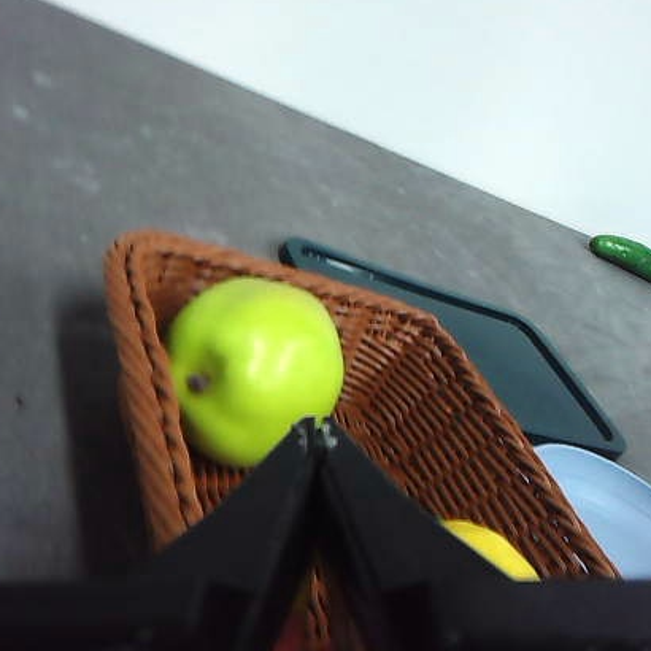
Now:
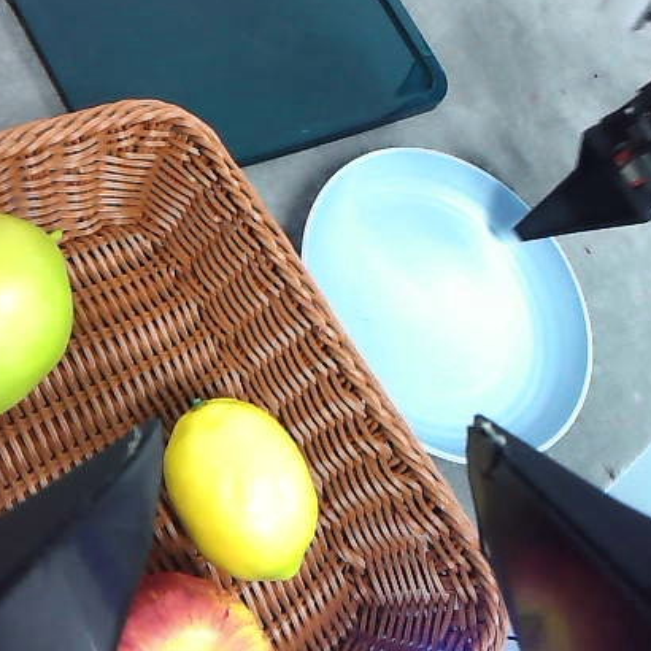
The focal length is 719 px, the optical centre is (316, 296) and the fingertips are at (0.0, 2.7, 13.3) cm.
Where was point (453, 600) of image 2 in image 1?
out of view
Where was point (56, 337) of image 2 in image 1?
[329, 389]
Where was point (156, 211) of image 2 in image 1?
[385, 402]
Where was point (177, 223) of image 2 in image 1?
[403, 415]
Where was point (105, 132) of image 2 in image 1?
[370, 310]
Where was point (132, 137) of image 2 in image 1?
[389, 324]
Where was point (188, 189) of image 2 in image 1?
[423, 384]
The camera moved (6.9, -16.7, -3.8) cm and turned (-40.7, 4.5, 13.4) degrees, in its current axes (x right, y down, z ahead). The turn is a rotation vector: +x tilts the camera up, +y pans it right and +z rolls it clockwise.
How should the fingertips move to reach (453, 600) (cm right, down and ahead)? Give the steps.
Same point in image 1: out of view, so can't triangulate
Depth ~ 31.6 cm
Right of the camera = (x - centre x) * depth / focal length = (453 - 316) * 31.6 / 719 = 6.0 cm
Down from the camera = (y - centre y) * depth / focal length = (600 - 296) * 31.6 / 719 = 13.4 cm
From the fingertips = (right, down, depth) - fingertips = (6.0, 13.4, 31.6) - (0.0, 2.7, 13.3) = (6.0, 10.7, 18.3) cm
Is that point where the fingertips would close? no
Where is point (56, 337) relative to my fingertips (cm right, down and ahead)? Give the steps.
Same point in image 1: (329, 389)
Lens distortion: small
Corrected for the turn = (329, 389) rotated by (40.7, -4.5, -13.4) degrees = (223, -171)
Parallax in y = -171 - 337 = -508 px
Pixels from centre = -171 - 296 = -467 px
Depth = (focal length * move down - pixels from centre * move ahead) / parallax = (719 * (-16.7) - (-467) * (-3.8)) / (-508) = (-12007.3 - 1774.6) / (-508) = -13781.9 / (-508) = 27.1 cm
Right of the camera = (x - centre x) * depth / focal length = (56 - 316) * 27.1 / 719 = -9.8 cm
Down from the camera = (y - centre y) * depth / focal length = (337 - 296) * 27.1 / 719 = 1.5 cm
From the fingertips = (right, down, depth) - fingertips = (-9.8, 1.5, 27.1) - (0.0, 2.7, 13.3) = (-9.8, -1.2, 13.8) cm
Is that point where the fingertips would close? no
